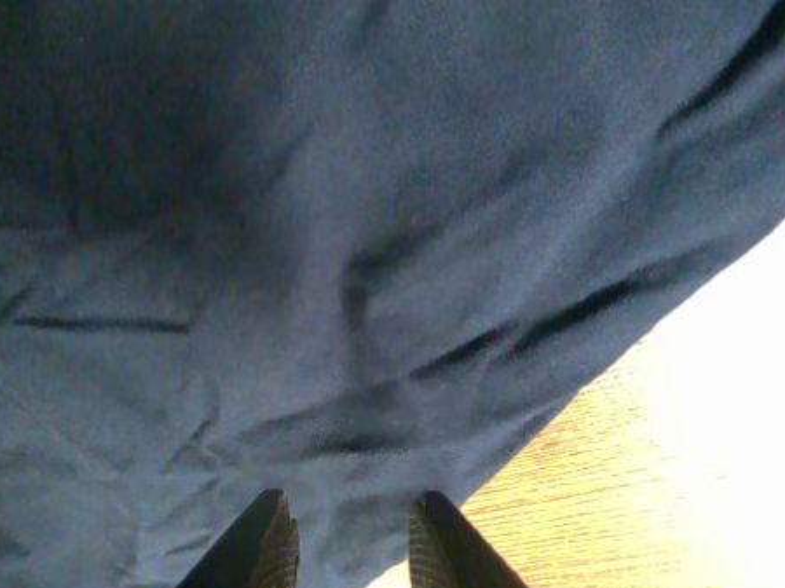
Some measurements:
Prompt: In this wrist-cam shot, is the cloth seen at (239, 246) right of the fingers? (yes/no)
Response: no

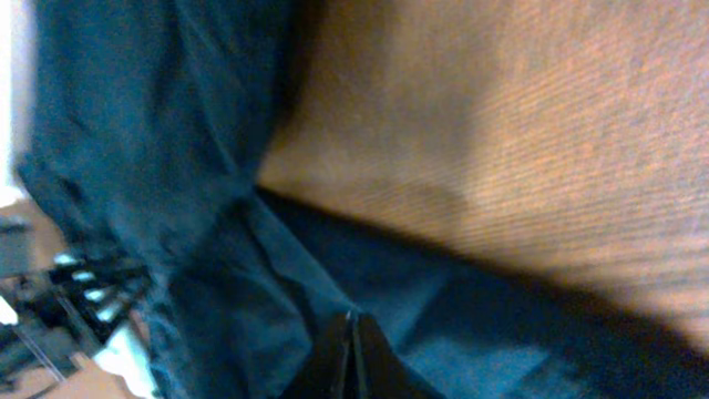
Prompt: In this wrist-cam shot, is the cloth seen at (158, 73) right of the fingers? (yes/no)
Response: no

